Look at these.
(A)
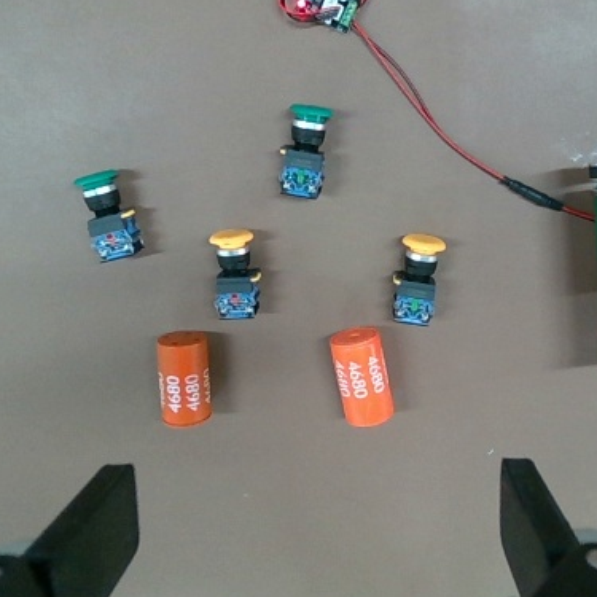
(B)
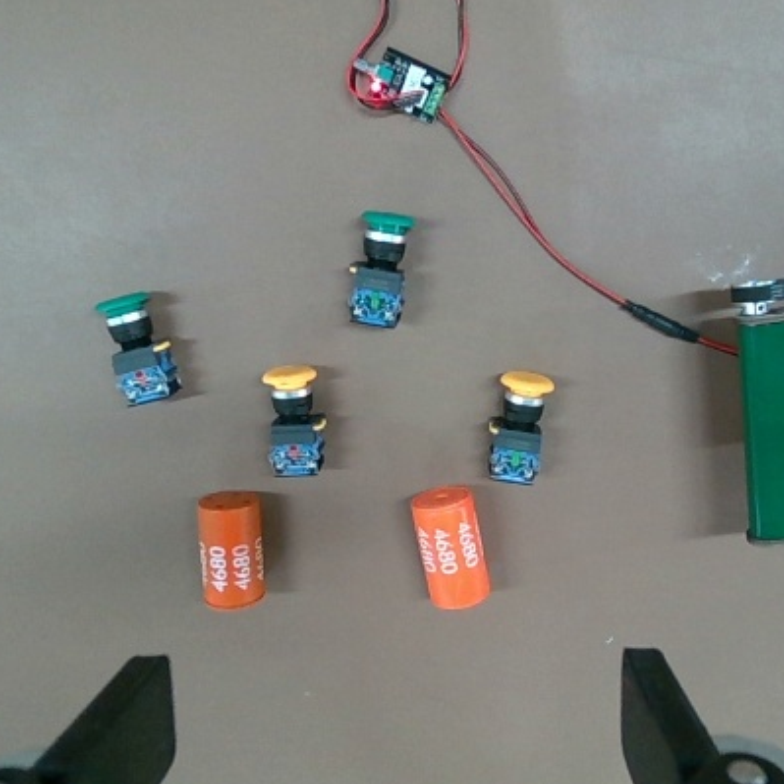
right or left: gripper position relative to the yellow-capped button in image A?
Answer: left
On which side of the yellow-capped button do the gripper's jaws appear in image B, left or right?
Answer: left
